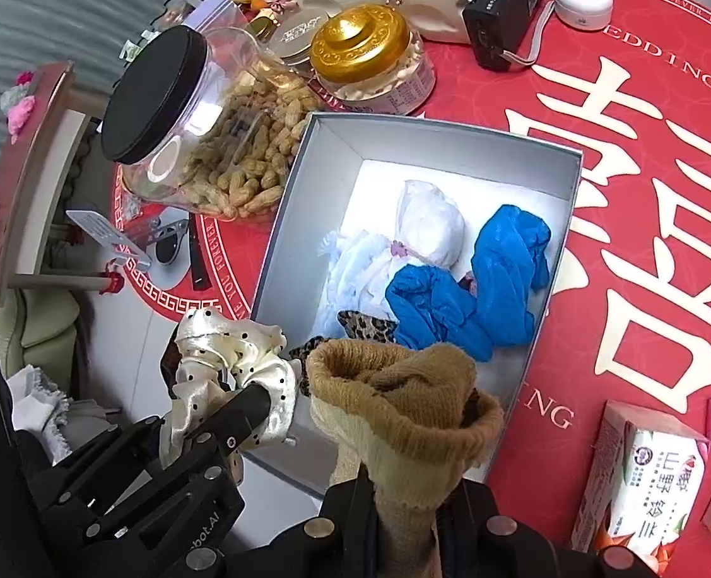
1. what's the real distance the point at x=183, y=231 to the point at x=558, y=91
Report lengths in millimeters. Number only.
556
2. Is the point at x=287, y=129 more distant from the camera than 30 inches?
No.
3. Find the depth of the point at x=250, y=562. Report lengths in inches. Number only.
2.5
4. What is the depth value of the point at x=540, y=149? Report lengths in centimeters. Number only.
22.0
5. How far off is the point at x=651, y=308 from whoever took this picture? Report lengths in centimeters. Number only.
24.9
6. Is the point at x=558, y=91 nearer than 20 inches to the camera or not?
Yes.
